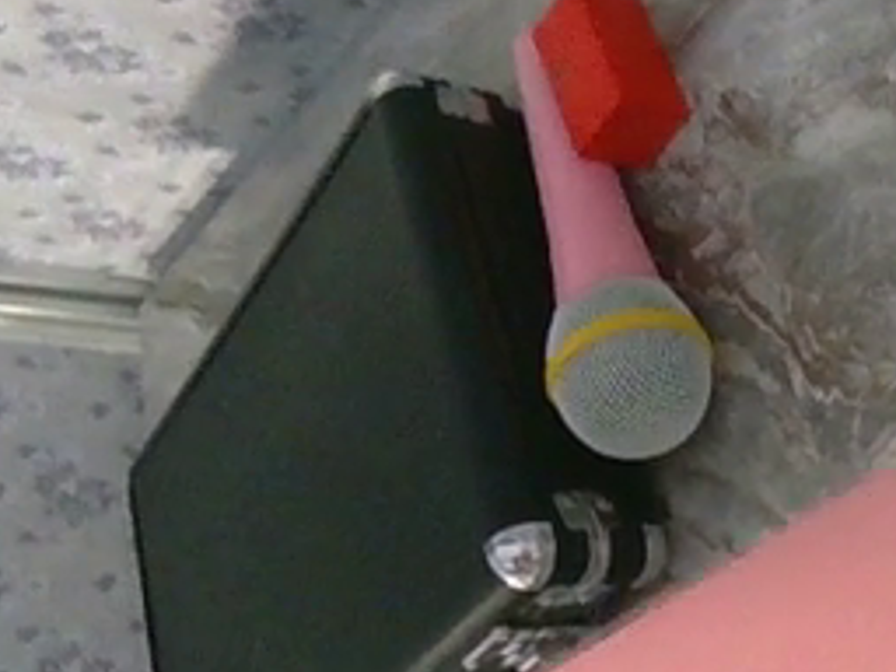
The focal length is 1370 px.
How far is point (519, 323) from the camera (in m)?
0.451
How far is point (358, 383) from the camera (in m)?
0.485
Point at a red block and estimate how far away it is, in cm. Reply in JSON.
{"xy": [596, 40], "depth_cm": 45.3}
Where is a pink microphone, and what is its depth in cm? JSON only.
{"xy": [628, 348], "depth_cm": 40.6}
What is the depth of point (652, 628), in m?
0.122
